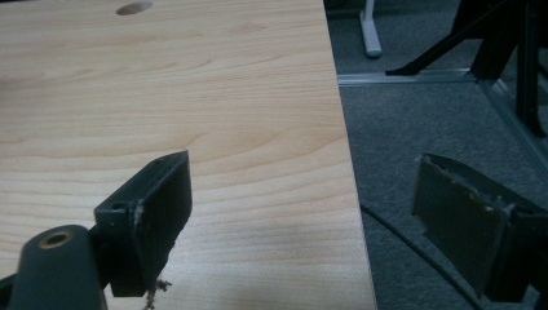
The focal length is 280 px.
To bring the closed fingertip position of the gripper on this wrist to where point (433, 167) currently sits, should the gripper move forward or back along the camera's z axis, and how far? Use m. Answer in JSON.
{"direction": "back", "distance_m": 0.028}

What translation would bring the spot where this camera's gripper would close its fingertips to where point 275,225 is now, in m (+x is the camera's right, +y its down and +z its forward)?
(-0.008, 0.030, 0.033)

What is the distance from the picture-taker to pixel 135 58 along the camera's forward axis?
0.904 feet

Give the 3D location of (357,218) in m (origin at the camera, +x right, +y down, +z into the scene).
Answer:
(0.042, 0.032, 0.141)

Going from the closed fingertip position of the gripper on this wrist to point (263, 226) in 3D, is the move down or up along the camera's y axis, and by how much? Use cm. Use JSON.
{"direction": "down", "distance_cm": 3.1}

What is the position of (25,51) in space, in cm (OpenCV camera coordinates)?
(-28.9, -12.1, 32.5)

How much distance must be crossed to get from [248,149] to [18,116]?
19.5 cm

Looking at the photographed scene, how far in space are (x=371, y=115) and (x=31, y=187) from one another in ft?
3.38

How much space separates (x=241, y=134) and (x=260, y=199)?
55 millimetres

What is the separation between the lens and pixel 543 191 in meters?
0.79

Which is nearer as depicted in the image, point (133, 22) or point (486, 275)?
point (486, 275)

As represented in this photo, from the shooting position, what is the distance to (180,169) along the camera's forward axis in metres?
0.09

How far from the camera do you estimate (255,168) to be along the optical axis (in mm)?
172

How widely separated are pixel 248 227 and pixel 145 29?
288 millimetres

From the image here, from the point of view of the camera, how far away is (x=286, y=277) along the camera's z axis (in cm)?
12.7

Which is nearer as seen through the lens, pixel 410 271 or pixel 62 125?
pixel 62 125

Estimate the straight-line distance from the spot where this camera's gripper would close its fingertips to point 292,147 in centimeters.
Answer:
6.7

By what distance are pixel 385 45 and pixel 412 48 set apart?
4.63 inches

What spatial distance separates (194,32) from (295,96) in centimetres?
15.9

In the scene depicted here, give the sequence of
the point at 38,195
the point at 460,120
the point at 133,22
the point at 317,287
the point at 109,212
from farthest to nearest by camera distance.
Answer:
1. the point at 460,120
2. the point at 133,22
3. the point at 38,195
4. the point at 317,287
5. the point at 109,212

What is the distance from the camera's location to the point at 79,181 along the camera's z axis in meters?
0.18

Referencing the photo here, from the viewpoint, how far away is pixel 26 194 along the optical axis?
0.566 feet

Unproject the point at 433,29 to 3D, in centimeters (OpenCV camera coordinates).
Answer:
(77.8, -61.1, 135.5)

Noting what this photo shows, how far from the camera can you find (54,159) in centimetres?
19.2

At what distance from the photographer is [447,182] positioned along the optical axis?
79 mm

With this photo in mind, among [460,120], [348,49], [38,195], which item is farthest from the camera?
[348,49]

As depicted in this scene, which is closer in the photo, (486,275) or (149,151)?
(486,275)
